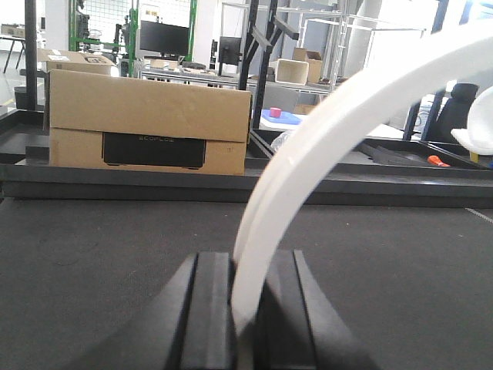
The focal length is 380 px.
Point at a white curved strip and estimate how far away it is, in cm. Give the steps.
Pixel: (457, 53)
Endpoints: (237, 266), (460, 26)
Size in pixels = √((460 - 237)² + (266 - 26)²) = 328 px
Real size ≈ 7.3 cm
Depth = focal length · real size / size in pixels = 380 · 7.3 / 328 = 8.5 cm
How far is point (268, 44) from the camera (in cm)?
156.1
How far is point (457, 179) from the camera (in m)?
1.385
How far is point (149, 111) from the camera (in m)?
0.884
